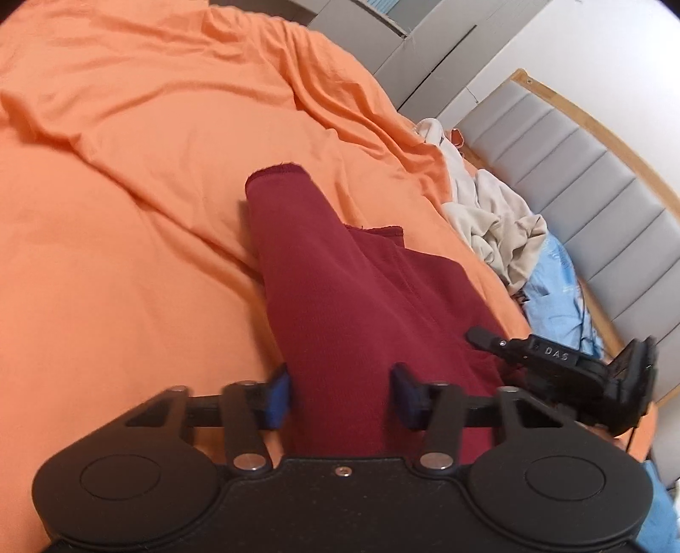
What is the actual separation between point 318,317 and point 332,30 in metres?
1.692

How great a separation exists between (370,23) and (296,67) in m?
1.098

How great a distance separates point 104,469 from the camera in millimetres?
46

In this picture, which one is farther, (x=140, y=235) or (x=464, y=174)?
(x=464, y=174)

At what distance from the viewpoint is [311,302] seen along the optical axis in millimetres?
160

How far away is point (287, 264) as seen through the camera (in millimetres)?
177

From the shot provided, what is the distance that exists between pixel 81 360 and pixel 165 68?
0.458m

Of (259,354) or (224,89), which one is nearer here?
(259,354)

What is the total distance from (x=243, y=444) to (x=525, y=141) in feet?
4.684

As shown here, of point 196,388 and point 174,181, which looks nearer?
point 196,388

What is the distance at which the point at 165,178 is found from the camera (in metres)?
0.222

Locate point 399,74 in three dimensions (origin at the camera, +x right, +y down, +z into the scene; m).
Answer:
(0.319, -1.251, 1.491)

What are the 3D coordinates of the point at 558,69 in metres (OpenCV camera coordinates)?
(1.203, -1.255, 1.133)

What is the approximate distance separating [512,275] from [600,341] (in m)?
0.441

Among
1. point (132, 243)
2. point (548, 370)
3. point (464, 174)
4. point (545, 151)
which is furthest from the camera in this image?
point (545, 151)

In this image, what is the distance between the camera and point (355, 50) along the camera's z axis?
52.05 inches

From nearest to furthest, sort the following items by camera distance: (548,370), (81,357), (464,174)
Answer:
1. (81,357)
2. (548,370)
3. (464,174)

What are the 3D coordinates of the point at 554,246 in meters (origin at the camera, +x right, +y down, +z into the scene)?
(0.550, -0.122, 0.693)

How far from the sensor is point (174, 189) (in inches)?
8.74

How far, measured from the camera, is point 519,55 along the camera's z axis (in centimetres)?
132.2

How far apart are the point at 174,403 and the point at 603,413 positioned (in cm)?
30.4

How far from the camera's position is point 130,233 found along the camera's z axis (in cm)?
17.6

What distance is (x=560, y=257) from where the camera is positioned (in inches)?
26.59
